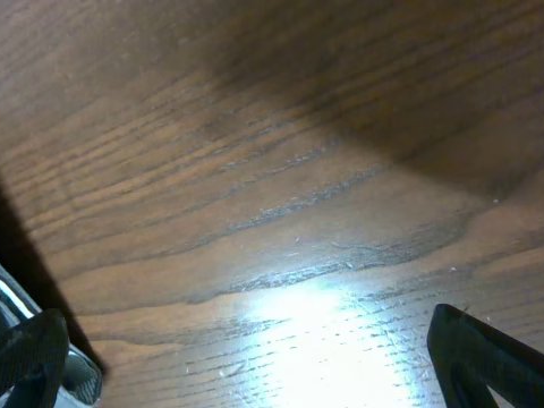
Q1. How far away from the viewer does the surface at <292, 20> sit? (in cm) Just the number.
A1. 14.9

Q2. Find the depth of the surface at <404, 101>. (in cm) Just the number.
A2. 14.6

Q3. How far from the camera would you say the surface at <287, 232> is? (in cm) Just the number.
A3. 16.4

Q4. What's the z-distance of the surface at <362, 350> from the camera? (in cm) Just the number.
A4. 16.6

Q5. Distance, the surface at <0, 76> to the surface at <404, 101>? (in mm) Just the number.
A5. 198

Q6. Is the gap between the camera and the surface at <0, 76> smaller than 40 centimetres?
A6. Yes.

